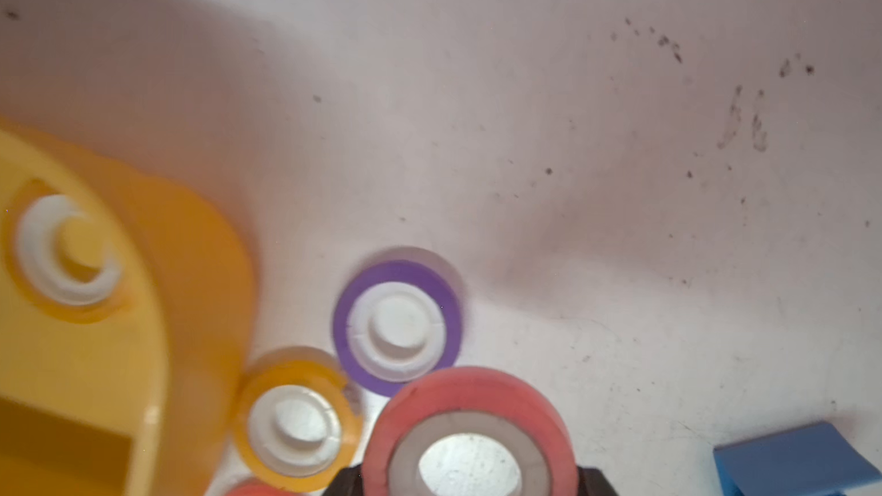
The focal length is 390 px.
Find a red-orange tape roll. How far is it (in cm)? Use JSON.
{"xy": [459, 400], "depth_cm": 9.1}
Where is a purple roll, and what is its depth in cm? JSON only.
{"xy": [398, 307], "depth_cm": 15.5}
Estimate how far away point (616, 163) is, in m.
0.145
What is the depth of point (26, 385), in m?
0.159
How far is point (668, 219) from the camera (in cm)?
14.8
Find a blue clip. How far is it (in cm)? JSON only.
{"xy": [779, 471], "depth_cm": 15.0}
